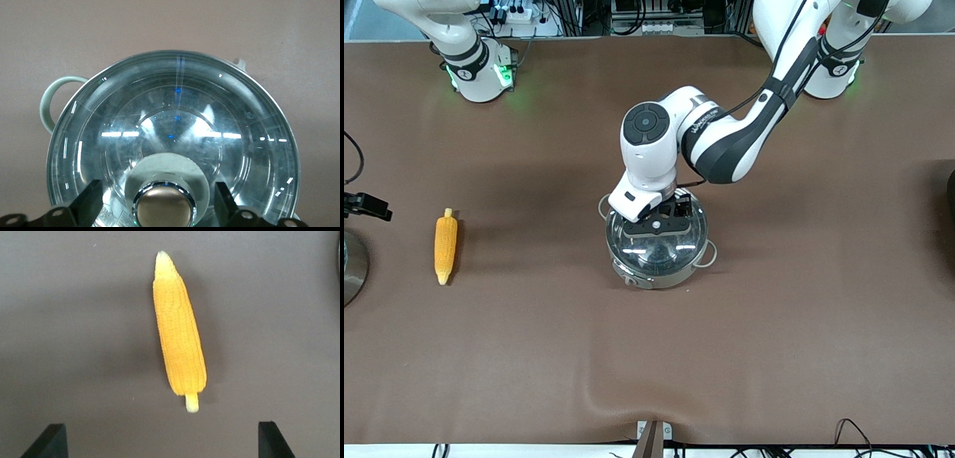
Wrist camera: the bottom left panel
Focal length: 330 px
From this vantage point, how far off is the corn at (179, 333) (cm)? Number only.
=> 38.6
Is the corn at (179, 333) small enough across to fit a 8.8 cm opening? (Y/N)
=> Y.
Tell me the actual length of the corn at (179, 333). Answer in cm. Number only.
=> 20.9
